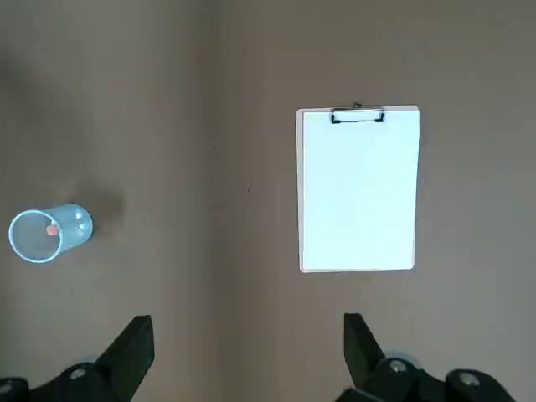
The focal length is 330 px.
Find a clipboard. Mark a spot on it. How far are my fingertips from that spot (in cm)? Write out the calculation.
Where the fingertips would meet: pixel (251, 316), depth ≈ 15.6 cm
Clipboard: pixel (358, 150), depth ≈ 59.7 cm
Ahead = object depth - fingertip depth = 59.7 - 15.6 = 44.1 cm
Right of the fingertips ≈ 17.2 cm
Down from the fingertips ≈ -15.1 cm
Total distance = sqrt(ahead^2 + right^2 + down^2) = sqrt(44.1^2 + 17.2^2 + (-15.1)^2) = 49.7 cm
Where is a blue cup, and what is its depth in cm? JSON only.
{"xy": [42, 234], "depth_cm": 57.7}
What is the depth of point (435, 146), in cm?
59.4
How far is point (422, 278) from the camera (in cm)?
63.1
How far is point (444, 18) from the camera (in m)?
0.562
